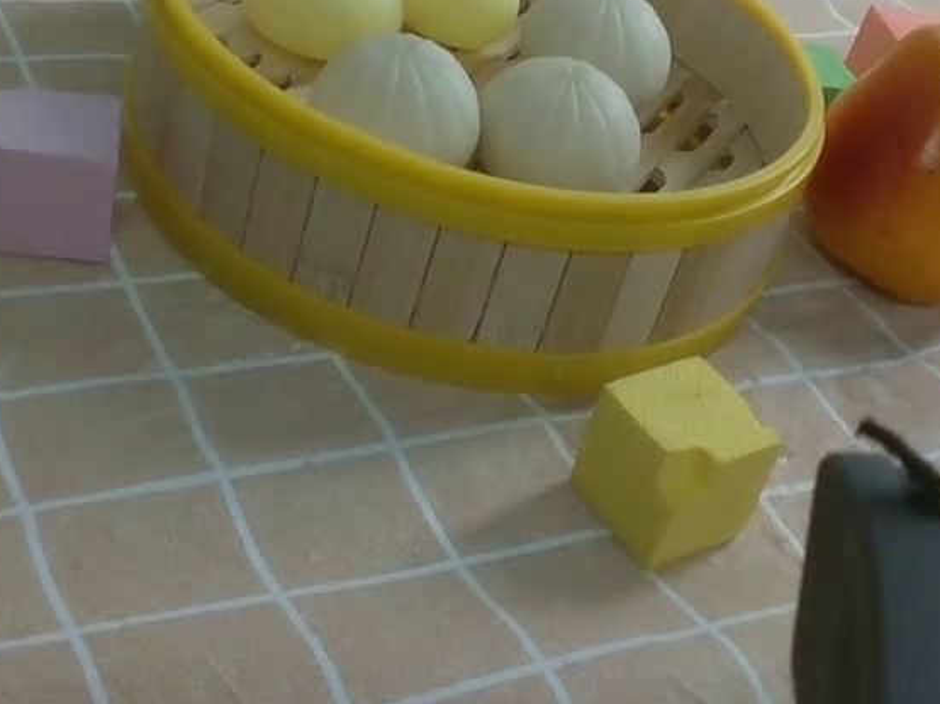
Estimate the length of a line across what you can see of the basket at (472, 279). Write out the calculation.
Real size ≈ 19.4 cm
Edges: (140, 45), (790, 207)
Size in pixels = √((790 - 140)² + (207 - 45)²) = 670 px
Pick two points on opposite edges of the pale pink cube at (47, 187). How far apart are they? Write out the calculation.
Real size ≈ 4.8 cm
Edges: (42, 257), (56, 90)
Size in pixels = √((56 - 42)² + (257 - 90)²) = 168 px
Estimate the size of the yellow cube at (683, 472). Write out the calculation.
Real size ≈ 5.3 cm
Edges: (605, 388), (739, 532)
Size in pixels = √((739 - 605)² + (532 - 388)²) = 197 px
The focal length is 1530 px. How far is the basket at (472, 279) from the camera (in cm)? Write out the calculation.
Depth = focal length · real size / size in pixels = 1530 · 19.4 / 670 = 44.3 cm
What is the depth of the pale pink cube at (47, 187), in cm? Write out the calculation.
Depth = focal length · real size / size in pixels = 1530 · 4.8 / 168 = 43.7 cm
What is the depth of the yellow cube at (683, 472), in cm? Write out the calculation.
Depth = focal length · real size / size in pixels = 1530 · 5.3 / 197 = 41.2 cm
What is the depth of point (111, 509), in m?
0.361
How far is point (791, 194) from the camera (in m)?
0.452
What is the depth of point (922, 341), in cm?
51.1
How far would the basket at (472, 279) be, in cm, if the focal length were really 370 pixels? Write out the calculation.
Depth = focal length · real size / size in pixels = 370 · 19.4 / 670 = 10.7 cm
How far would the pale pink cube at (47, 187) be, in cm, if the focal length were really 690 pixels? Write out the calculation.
Depth = focal length · real size / size in pixels = 690 · 4.8 / 168 = 19.7 cm
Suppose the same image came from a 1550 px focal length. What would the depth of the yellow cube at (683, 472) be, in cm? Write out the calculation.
Depth = focal length · real size / size in pixels = 1550 · 5.3 / 197 = 41.7 cm
